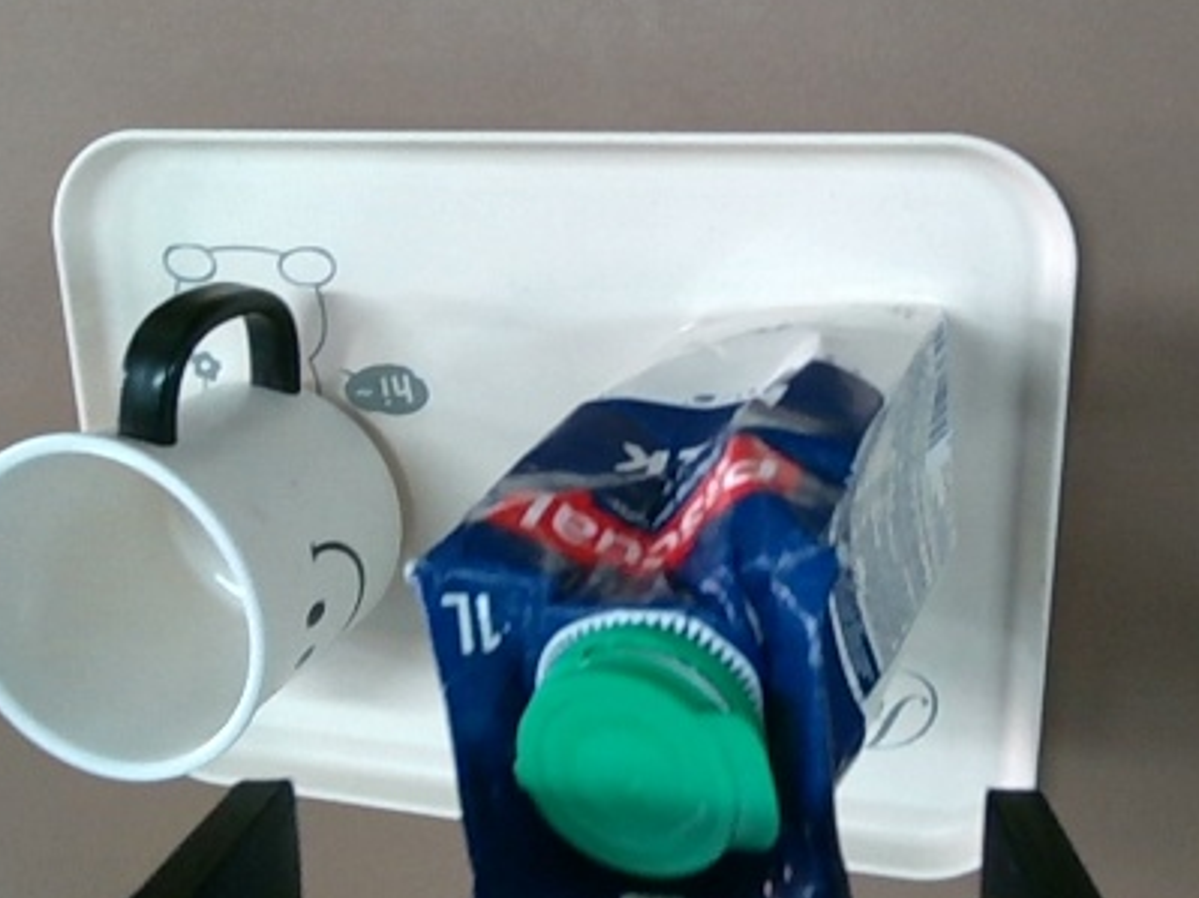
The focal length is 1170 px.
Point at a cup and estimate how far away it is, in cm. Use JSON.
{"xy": [142, 578], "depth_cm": 35.2}
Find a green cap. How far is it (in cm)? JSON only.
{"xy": [638, 743], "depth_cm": 14.0}
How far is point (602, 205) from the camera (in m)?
0.329
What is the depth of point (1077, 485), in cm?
32.4
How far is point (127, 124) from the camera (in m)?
0.358
